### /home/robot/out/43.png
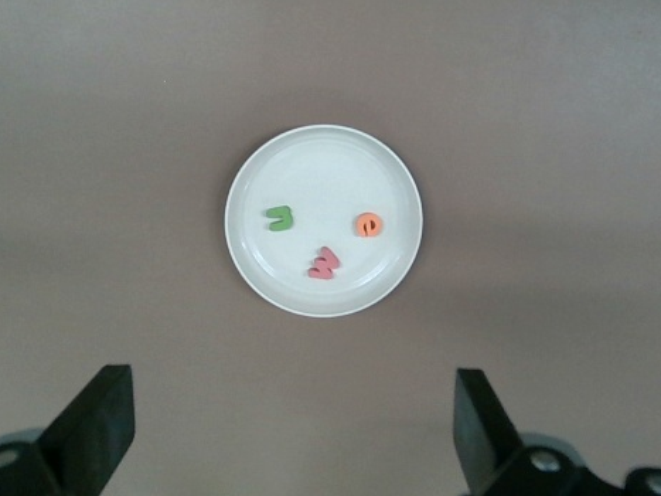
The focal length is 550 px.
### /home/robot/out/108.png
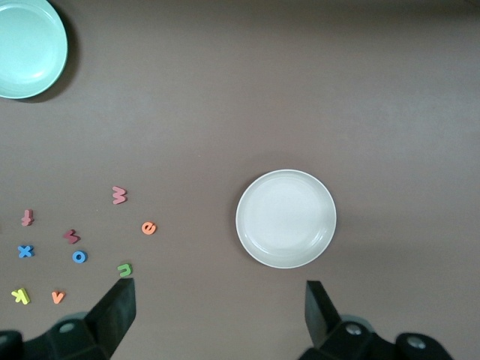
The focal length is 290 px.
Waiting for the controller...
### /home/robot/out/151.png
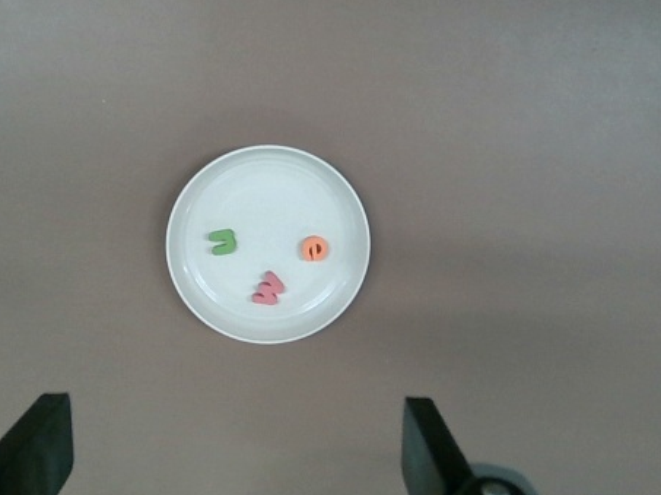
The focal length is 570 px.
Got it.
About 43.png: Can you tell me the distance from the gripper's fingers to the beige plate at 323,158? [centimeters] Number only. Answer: 40.1
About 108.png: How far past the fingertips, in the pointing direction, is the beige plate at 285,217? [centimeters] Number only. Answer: 41.9
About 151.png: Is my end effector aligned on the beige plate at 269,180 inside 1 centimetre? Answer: no
